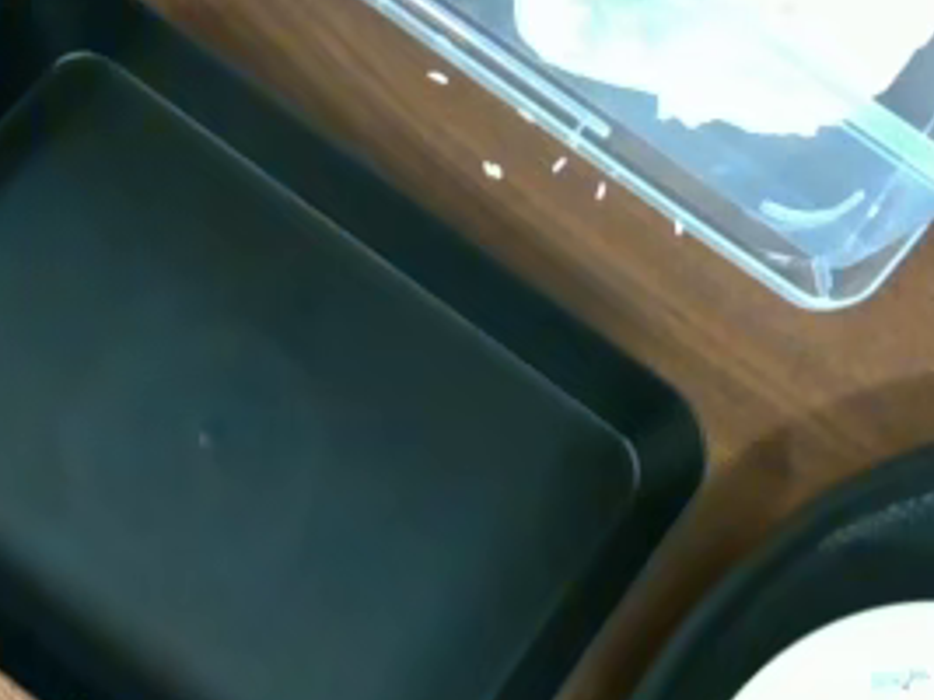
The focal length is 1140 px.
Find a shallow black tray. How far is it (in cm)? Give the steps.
Location: (264, 477)
Endpoints: (3, 668), (372, 176)
Size in pixels = √((372 - 3)² + (668 - 176)²) = 615 px
Actual size ≈ 19.8 cm
Depth = focal length × actual size / size in pixels = 1140 × 19.8 / 615 = 36.7 cm
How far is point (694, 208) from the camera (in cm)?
40.3
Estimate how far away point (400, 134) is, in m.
0.406
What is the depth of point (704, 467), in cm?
35.8
